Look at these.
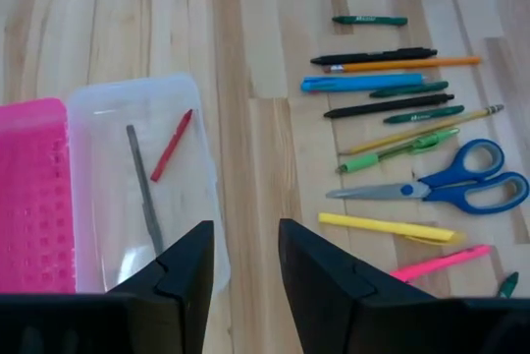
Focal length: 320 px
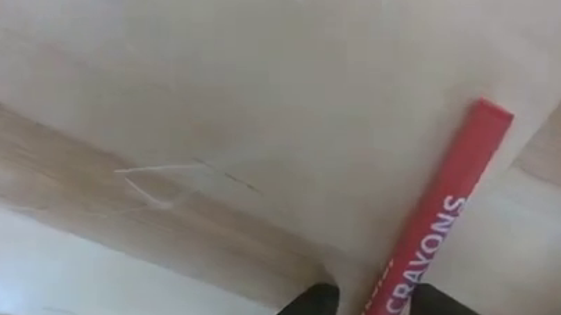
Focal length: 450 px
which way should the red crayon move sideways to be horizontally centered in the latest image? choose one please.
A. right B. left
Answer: B
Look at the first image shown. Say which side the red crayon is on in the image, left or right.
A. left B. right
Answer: A
